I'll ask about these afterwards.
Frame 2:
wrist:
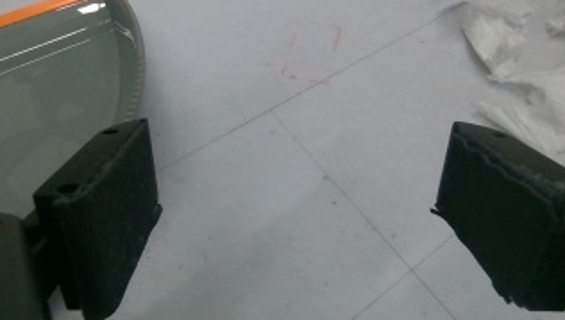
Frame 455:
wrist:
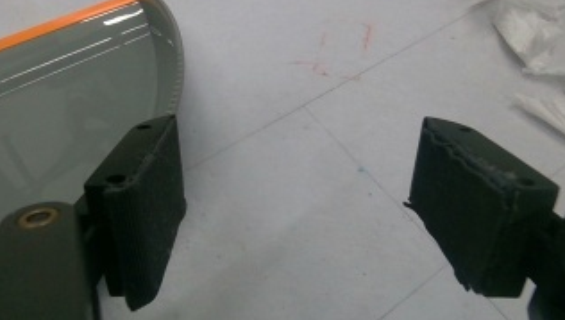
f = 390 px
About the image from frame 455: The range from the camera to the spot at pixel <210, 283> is 14 centimeters.
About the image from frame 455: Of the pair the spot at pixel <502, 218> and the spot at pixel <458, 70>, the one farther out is the spot at pixel <458, 70>.
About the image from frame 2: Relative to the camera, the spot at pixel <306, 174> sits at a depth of 17 centimeters.
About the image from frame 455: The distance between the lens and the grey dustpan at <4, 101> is 18 centimeters.
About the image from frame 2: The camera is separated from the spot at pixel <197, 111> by 18 centimeters.
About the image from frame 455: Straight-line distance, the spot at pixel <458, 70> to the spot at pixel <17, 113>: 22 centimeters.
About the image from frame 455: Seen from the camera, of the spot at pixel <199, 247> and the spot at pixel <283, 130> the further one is the spot at pixel <283, 130>.
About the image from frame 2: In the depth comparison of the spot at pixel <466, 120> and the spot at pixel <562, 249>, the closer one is the spot at pixel <562, 249>.
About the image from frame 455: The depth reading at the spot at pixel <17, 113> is 18 centimeters.
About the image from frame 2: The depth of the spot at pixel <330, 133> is 18 centimeters.
